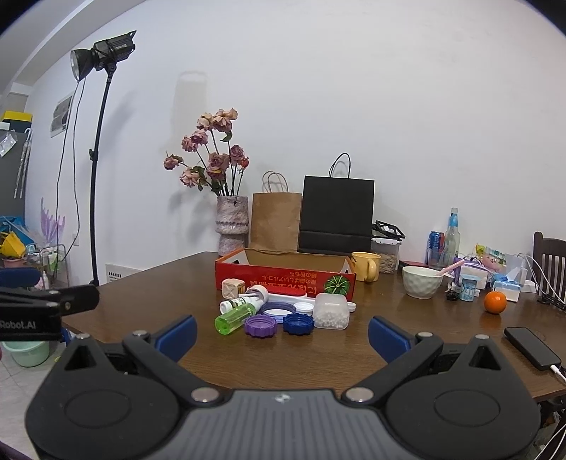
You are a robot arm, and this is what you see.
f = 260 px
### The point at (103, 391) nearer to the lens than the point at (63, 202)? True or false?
true

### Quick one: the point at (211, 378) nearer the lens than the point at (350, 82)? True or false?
true

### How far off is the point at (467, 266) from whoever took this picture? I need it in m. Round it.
0.63 metres, roughly.

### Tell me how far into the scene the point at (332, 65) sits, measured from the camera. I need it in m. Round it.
Maybe 0.89 metres.

